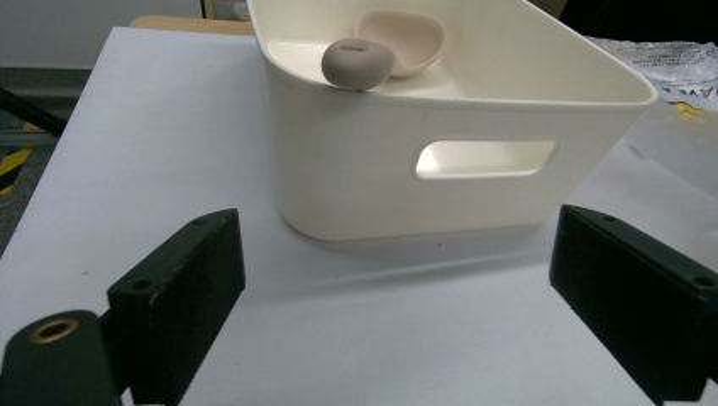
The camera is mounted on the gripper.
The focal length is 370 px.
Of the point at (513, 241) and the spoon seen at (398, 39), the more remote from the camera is the spoon seen at (398, 39).
